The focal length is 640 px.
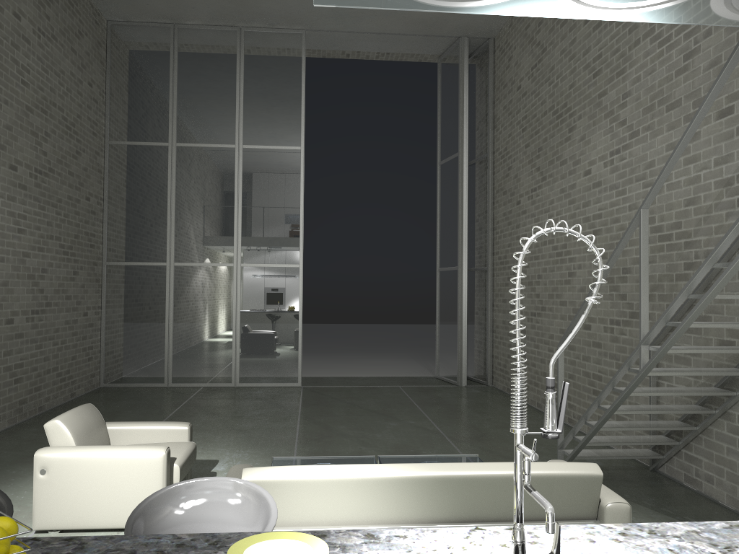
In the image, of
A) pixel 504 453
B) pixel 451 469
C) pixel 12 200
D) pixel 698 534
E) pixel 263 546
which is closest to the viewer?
pixel 263 546

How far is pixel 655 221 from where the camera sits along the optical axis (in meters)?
5.80

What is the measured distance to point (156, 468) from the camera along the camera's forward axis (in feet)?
13.6

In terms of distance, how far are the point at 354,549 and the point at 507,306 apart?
898 centimetres

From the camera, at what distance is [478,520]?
3.21 metres

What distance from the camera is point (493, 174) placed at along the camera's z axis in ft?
36.3

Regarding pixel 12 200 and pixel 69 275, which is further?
pixel 69 275

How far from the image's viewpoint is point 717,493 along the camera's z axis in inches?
192

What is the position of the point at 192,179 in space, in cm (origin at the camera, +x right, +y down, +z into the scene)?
(-292, -161, 1056)

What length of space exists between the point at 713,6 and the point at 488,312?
1006cm

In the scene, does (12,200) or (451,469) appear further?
(12,200)

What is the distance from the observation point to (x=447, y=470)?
3.15 meters

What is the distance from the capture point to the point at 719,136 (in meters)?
4.90

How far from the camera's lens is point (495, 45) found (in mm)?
11021

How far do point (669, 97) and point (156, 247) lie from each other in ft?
25.9

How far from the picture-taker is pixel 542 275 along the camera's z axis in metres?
8.64

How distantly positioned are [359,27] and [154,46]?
3.40 metres

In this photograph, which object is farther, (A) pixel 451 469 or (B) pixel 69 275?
(B) pixel 69 275

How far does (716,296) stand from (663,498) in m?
2.16

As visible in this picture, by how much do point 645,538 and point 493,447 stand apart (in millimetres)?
5153

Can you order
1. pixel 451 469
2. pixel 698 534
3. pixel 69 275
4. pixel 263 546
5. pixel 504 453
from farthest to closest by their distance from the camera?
1. pixel 69 275
2. pixel 504 453
3. pixel 451 469
4. pixel 698 534
5. pixel 263 546

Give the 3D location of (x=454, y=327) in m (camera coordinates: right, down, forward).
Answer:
(1.47, 0.88, 11.10)

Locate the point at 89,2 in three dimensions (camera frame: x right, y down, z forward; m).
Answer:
(-4.24, -4.16, 9.69)
